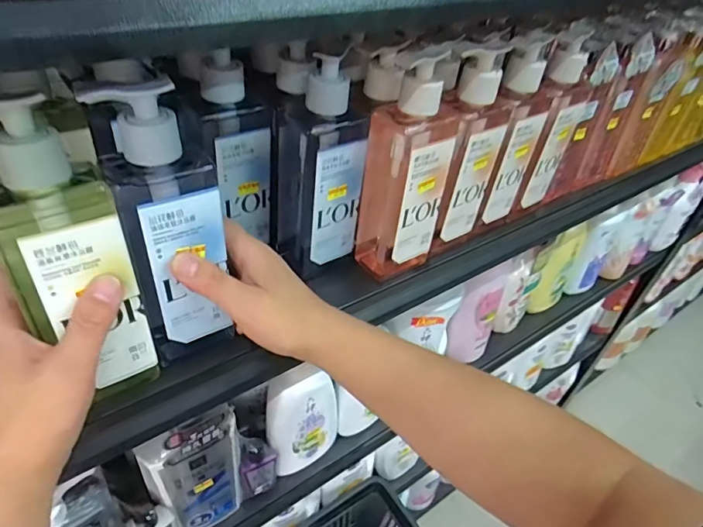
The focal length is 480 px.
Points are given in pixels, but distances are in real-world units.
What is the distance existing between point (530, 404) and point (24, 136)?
0.38 meters

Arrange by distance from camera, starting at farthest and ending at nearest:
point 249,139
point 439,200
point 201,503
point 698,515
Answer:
point 201,503 > point 439,200 > point 249,139 > point 698,515

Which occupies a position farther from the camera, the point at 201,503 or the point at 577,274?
the point at 577,274

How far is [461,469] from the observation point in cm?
37.1

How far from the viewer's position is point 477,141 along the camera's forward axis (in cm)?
45.0

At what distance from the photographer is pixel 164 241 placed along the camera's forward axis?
1.084 ft

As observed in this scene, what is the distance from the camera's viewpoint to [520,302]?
0.87 metres

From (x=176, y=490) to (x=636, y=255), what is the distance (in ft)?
3.40

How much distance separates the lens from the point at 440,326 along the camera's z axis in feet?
2.35

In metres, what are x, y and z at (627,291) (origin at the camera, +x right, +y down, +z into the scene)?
(0.759, 0.078, 1.322)

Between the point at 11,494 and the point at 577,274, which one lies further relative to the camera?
the point at 577,274

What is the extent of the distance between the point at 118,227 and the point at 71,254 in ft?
0.10

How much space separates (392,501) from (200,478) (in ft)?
1.52

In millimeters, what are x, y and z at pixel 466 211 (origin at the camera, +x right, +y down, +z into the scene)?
(124, -56, 518)

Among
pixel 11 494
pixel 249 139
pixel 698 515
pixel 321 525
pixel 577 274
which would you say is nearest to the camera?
pixel 11 494

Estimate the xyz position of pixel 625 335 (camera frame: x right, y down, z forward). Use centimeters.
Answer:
(99.9, 26.3, 174.8)

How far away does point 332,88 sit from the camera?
15.50 inches

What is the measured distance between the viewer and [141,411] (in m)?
0.39

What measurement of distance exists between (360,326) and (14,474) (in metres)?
0.24

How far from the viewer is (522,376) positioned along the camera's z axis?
3.786 feet

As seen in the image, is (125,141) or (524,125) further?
(524,125)

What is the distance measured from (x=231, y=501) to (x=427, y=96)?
0.54m

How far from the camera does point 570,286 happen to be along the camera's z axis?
1.00 meters
